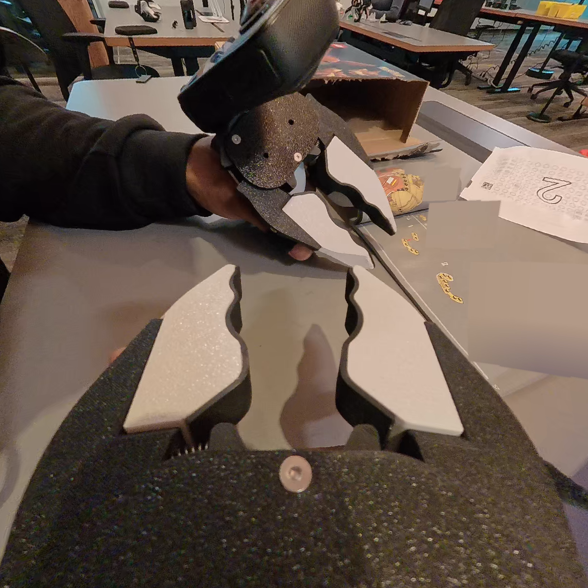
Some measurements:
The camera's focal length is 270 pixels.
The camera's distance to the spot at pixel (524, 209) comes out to 12.1 inches.
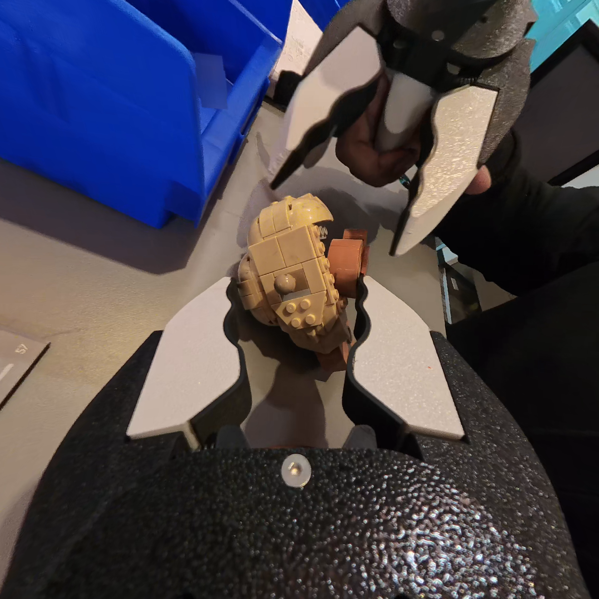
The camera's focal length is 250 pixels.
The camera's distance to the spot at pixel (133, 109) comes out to 3.3 inches.
